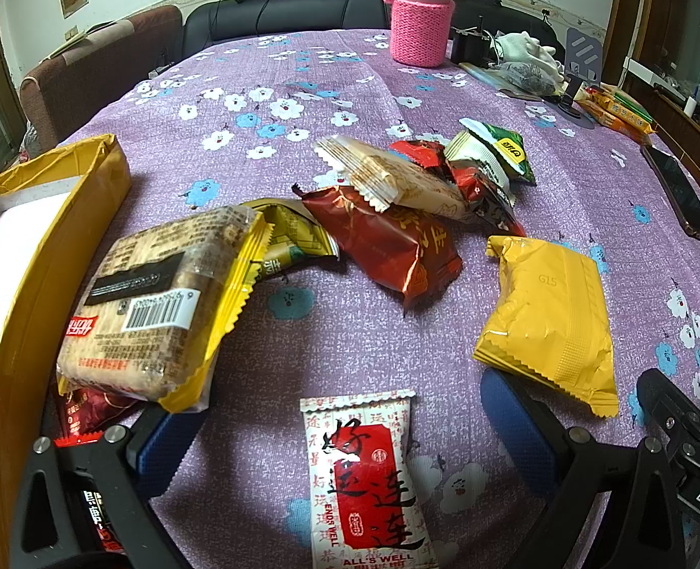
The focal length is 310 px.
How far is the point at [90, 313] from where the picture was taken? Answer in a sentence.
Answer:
In this image, the depth of the point at [90, 313] is roughly 87 mm.
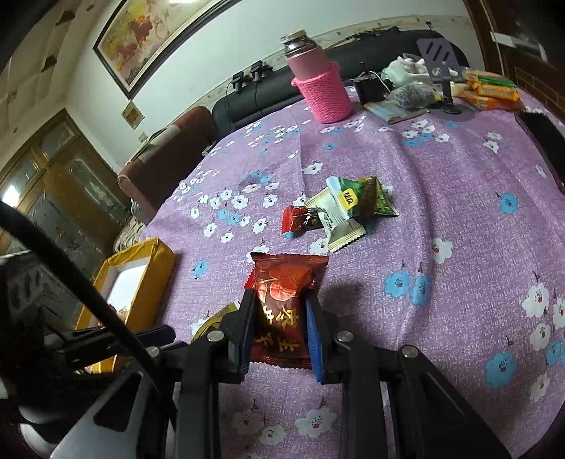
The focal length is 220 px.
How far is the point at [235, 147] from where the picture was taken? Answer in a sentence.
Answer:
In this image, the depth of the point at [235, 147] is roughly 520 mm.
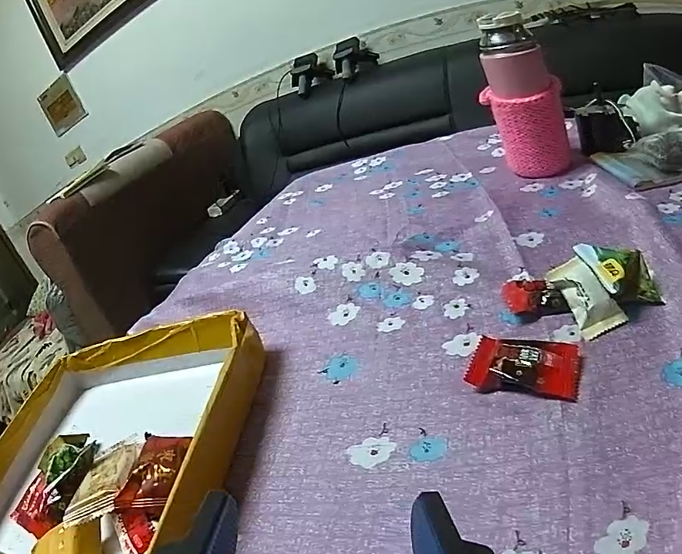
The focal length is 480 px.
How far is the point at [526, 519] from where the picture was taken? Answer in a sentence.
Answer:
In this image, the depth of the point at [526, 519] is roughly 178 mm.
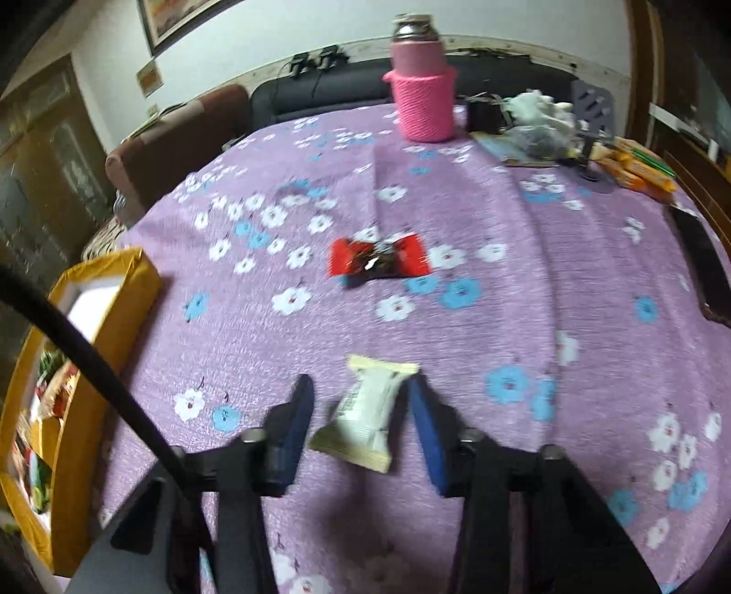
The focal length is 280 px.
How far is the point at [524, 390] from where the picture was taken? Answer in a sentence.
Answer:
In this image, the depth of the point at [524, 390] is roughly 118 mm.
